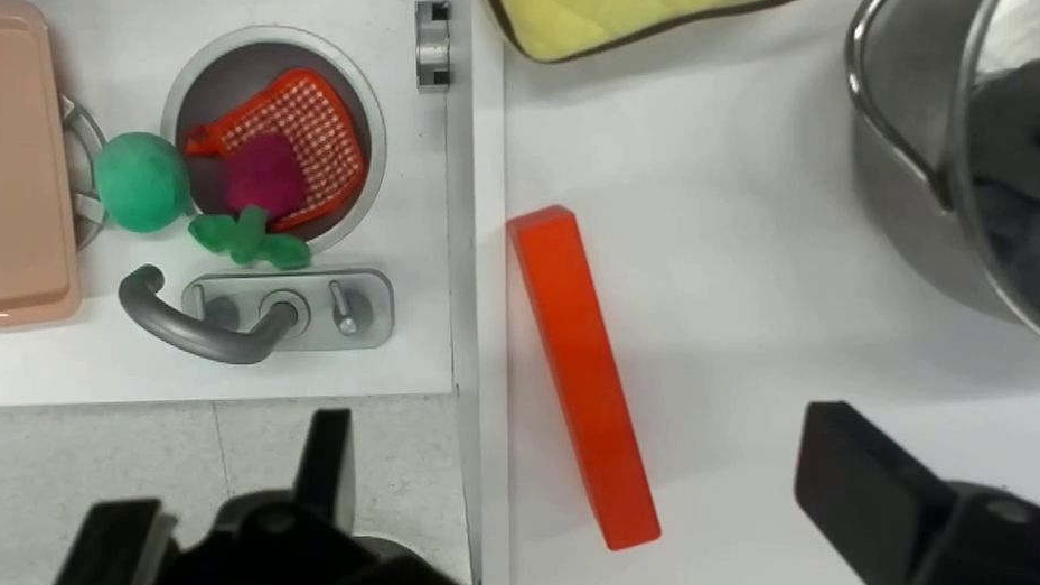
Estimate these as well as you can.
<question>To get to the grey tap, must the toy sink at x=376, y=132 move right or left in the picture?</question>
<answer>Left.</answer>
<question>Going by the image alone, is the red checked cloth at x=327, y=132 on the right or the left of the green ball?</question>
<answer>Right.</answer>
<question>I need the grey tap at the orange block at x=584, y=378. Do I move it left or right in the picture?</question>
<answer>Right.</answer>
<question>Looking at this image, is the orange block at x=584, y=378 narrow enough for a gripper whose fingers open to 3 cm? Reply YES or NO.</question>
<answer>YES.</answer>
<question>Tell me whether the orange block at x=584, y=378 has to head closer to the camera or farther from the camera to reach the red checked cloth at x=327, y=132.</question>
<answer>Farther.</answer>
